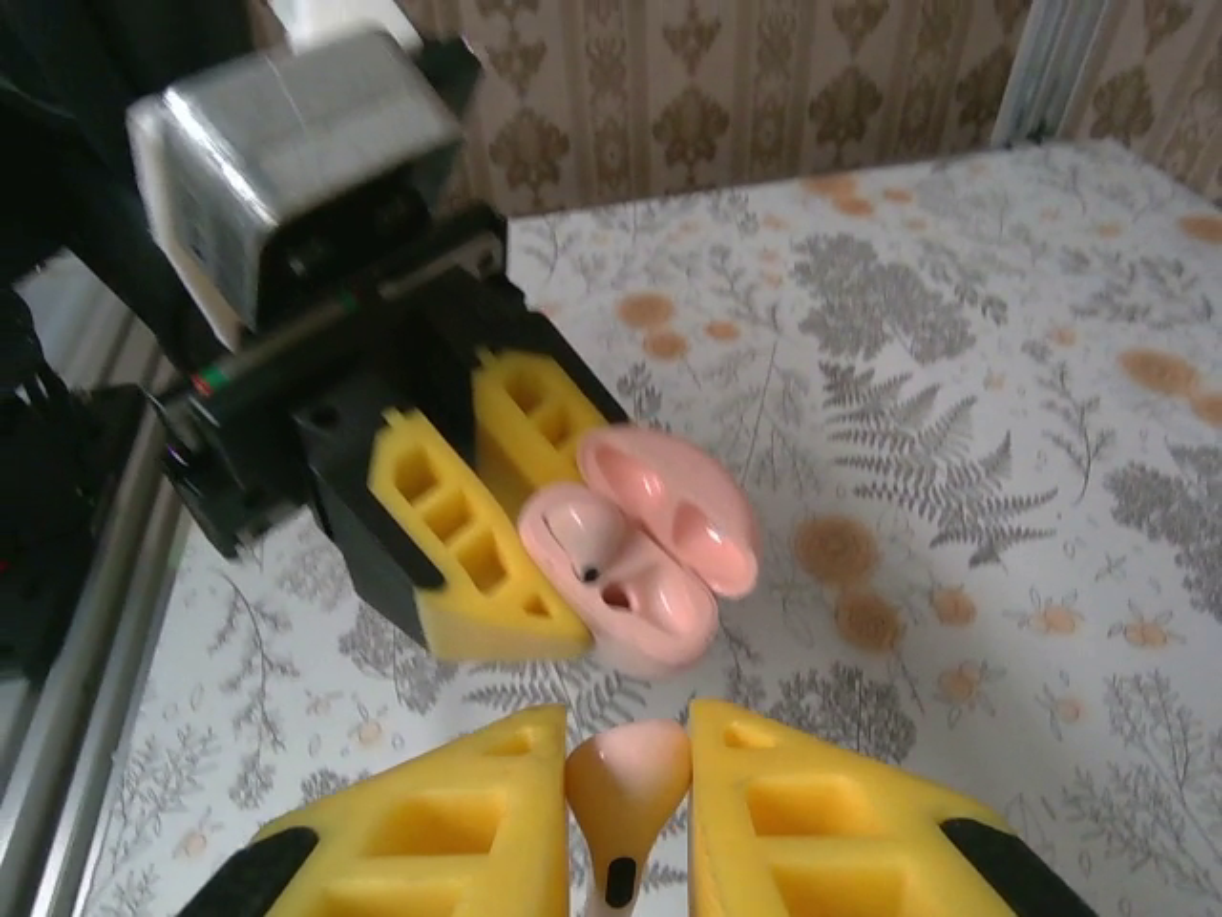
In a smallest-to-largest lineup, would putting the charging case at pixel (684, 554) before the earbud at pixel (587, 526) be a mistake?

Yes

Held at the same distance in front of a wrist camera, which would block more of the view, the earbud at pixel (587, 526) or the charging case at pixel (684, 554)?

The charging case

